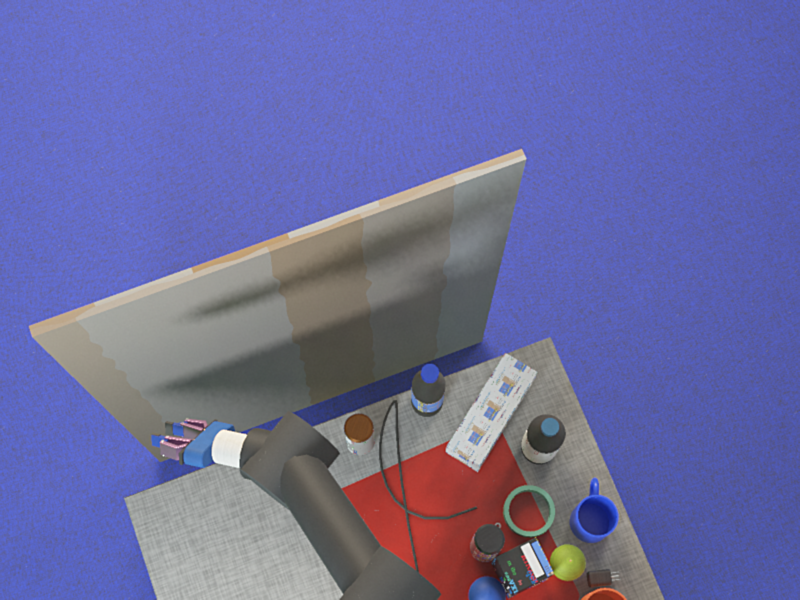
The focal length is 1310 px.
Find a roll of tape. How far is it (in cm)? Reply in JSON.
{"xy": [543, 496], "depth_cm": 238.2}
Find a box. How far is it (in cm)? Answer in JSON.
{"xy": [491, 412], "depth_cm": 237.5}
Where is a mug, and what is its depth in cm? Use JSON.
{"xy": [594, 516], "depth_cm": 238.4}
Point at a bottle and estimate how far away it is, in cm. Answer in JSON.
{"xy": [543, 439], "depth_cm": 226.8}
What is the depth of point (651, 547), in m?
3.210
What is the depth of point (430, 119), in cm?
354.0
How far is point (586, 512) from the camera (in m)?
2.386
